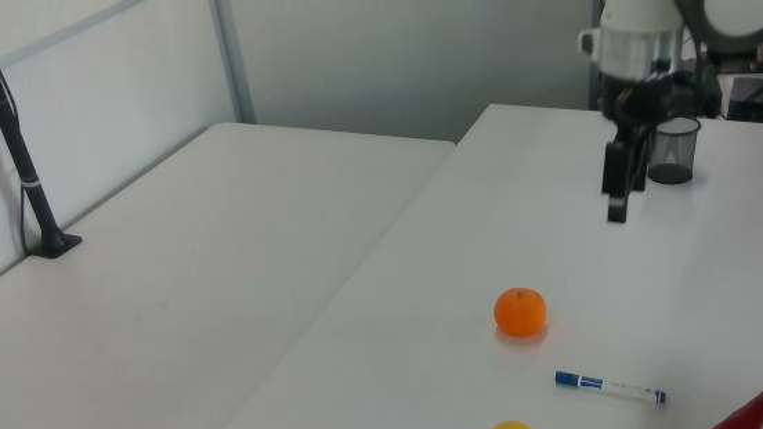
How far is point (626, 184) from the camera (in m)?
0.950
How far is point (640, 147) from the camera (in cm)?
94.9
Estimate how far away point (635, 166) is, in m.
0.949
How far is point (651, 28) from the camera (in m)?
0.857
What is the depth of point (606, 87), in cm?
92.6
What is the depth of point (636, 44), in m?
0.867
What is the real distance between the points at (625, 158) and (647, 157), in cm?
11.3
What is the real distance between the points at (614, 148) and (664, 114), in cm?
7.1
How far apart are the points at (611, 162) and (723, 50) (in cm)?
17.2
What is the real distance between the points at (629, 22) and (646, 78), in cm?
6.5
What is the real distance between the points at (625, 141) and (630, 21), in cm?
13.0
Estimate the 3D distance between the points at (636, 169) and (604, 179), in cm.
4.3
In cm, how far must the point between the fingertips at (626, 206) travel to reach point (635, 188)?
4.4
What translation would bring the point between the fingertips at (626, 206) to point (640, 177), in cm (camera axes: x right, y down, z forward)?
2.1, -3.9, 1.9
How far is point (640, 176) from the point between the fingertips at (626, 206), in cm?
4.9
